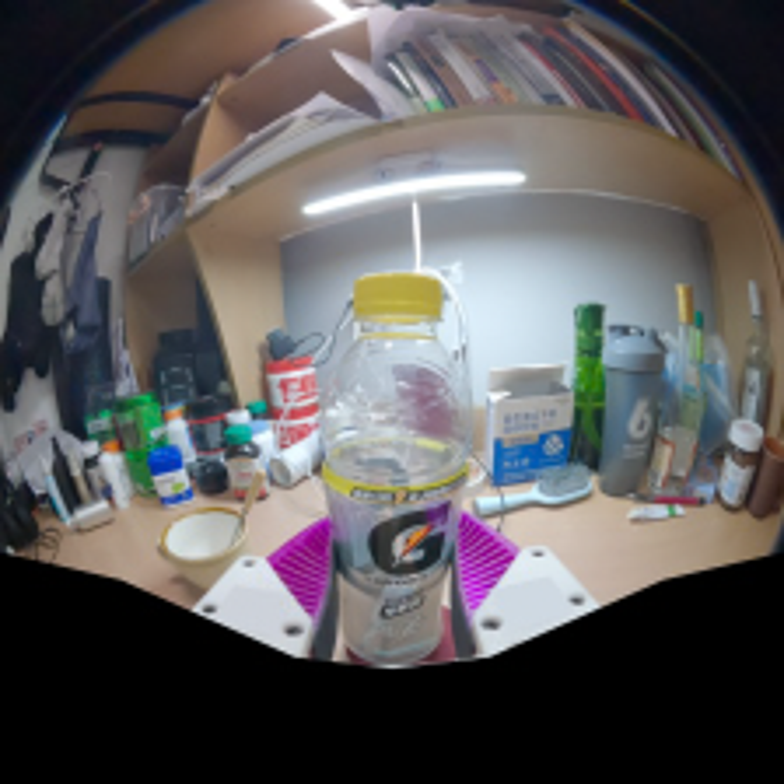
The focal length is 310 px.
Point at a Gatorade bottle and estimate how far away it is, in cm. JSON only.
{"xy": [397, 411], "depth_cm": 9.2}
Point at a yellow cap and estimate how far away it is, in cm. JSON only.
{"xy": [390, 299], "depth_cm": 9.3}
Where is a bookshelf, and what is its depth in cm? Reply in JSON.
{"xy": [232, 246], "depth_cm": 50.2}
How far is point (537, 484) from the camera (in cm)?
36.8
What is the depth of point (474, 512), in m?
0.36
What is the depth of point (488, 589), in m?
0.07
